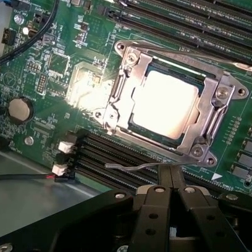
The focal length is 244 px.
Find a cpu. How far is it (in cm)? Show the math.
Location: (166, 105)
Endpoints: (153, 131), (176, 78)
Apparent size = √((176 − 153)² + (131 − 78)²) = 58 px
Real size ≈ 4.2 cm
Distance = focal length × real size ÷ apparent size = 244 × 4.2 ÷ 58 = 17.7 cm
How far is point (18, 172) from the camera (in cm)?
19.6
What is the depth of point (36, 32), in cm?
17.8
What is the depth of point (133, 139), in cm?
19.0
